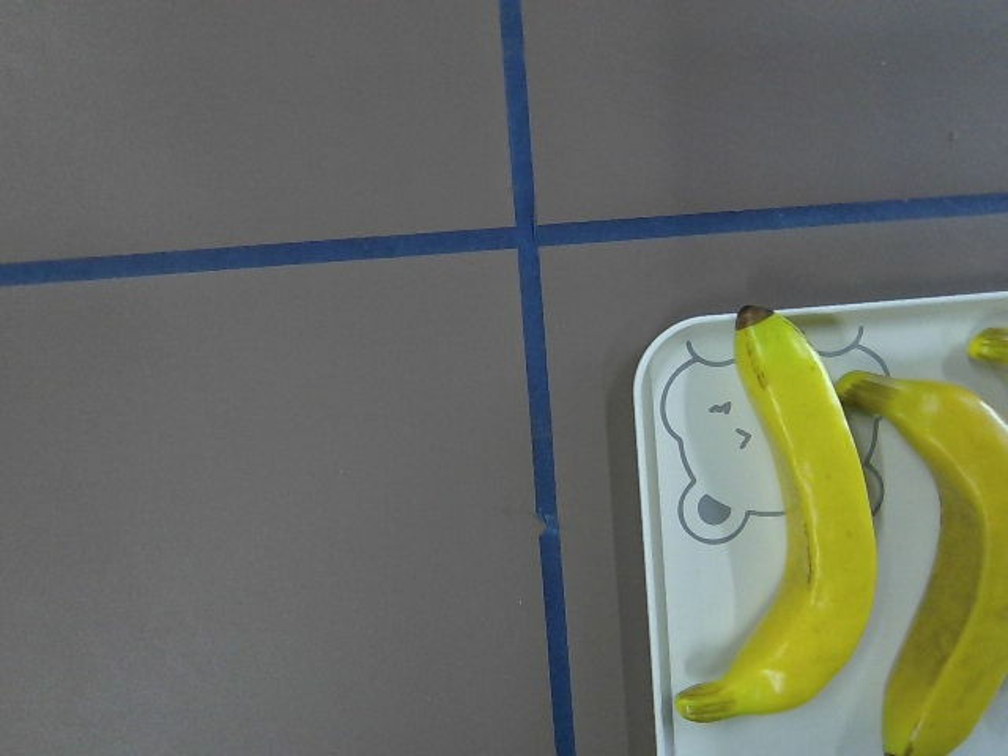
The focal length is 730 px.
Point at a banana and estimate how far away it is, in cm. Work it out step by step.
Location: (807, 637)
Endpoints: (764, 712), (820, 362)
Size in pixels = √((820 - 764)² + (712 - 362)²) = 354 px
True size ≈ 16.2 cm
Distance = focal length · true size / size in pixels = 730 · 16.2 / 354 = 33.4 cm
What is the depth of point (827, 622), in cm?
32.9
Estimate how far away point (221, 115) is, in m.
0.32
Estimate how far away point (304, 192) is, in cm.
32.8
